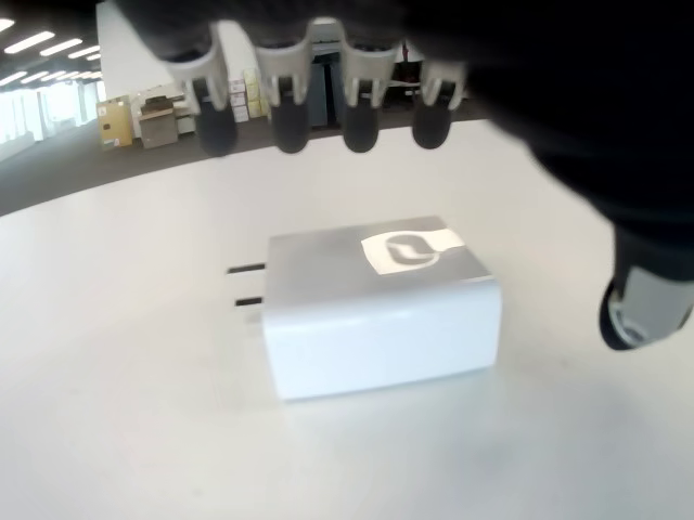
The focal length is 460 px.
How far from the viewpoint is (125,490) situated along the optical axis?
9.6 centimetres

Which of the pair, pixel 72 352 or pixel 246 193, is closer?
pixel 72 352

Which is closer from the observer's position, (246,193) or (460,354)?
(460,354)

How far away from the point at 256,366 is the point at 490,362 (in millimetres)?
74

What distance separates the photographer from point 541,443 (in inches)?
3.93

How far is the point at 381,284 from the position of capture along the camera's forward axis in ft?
0.41

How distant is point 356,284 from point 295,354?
2.5 centimetres

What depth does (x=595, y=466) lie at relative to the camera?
89 mm

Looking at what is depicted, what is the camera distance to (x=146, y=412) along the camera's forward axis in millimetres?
125

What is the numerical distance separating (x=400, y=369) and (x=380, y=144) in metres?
0.33

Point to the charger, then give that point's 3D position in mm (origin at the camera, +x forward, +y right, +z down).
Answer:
(381, 308), at (117, 9, 12)

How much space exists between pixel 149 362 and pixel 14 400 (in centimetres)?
6.4

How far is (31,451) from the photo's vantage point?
10.5 cm

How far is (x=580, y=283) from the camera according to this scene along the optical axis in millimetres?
162

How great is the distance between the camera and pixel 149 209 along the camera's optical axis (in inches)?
12.69

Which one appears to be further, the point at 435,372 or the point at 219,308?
the point at 219,308

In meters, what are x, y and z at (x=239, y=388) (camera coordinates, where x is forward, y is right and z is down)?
(0.134, -0.033, 0.039)

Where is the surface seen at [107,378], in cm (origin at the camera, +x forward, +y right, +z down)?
(14.1, -8.6, 4.2)
